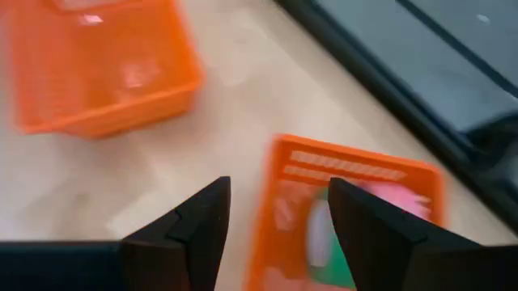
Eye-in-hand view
Depth estimate for the small orange basket at (107, 69), please. -> 0.230 m
To get the tool pointing straight at the small orange basket at (107, 69), which way do I go and by how much? -> left by 0.143 m, then up by 0.037 m
